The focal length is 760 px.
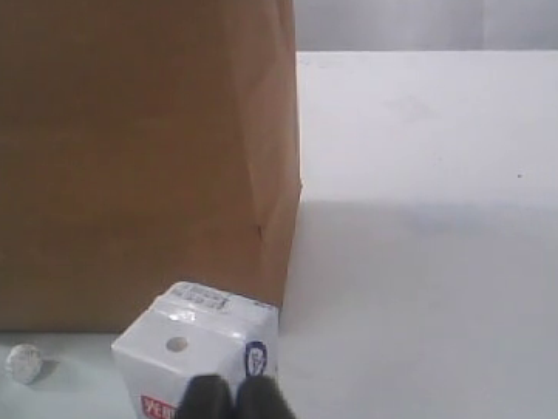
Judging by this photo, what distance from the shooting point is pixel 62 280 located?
15.66 inches

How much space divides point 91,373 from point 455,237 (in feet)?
0.754

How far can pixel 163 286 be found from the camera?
1.296 feet

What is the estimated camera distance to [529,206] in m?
0.492

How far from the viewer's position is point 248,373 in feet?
0.879

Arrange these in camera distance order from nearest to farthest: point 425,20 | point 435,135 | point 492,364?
point 492,364, point 435,135, point 425,20

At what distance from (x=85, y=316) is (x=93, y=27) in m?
0.176

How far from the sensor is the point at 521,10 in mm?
757

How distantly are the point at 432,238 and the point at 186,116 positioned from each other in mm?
206

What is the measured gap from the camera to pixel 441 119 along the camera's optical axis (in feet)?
1.978

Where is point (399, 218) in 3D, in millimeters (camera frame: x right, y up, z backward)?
(77, -6, -495)

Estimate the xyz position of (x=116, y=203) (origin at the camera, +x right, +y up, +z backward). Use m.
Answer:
(-0.078, 0.003, -0.360)

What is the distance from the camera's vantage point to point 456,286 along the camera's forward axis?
0.433 m

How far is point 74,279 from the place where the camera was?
15.59 inches

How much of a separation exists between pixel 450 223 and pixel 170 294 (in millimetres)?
250

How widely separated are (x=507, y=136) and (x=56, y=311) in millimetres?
345

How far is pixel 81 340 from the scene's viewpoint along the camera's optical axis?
41.8 cm

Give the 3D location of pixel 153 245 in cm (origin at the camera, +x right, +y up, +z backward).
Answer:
(-6.2, -1.8, -37.5)

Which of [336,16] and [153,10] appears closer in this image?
[153,10]

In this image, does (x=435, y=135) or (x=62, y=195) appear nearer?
(x=62, y=195)

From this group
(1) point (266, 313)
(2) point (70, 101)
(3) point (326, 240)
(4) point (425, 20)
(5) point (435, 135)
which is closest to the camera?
(1) point (266, 313)

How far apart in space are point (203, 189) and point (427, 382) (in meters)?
0.143

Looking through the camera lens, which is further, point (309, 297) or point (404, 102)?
point (404, 102)
